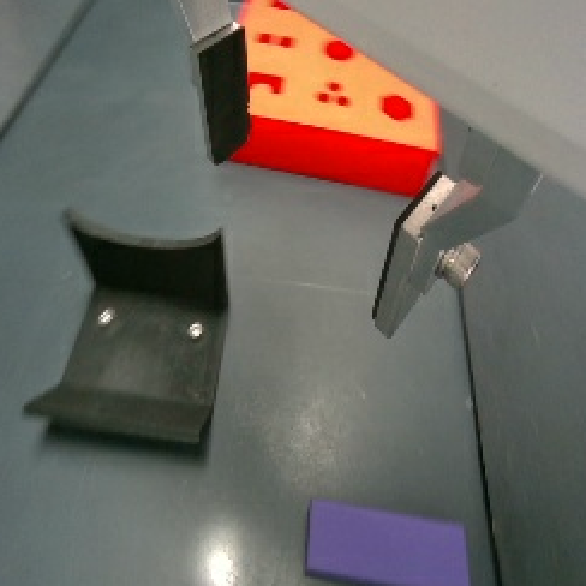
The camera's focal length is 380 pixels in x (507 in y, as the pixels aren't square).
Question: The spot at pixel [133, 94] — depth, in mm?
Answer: 455

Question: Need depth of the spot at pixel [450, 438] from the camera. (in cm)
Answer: 29.2

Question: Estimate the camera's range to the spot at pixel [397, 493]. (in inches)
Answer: 10.7

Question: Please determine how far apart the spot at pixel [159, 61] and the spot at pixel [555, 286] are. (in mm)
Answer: 485

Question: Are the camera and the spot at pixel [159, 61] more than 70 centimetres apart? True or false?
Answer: False

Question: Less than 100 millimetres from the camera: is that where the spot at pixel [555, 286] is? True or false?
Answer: False

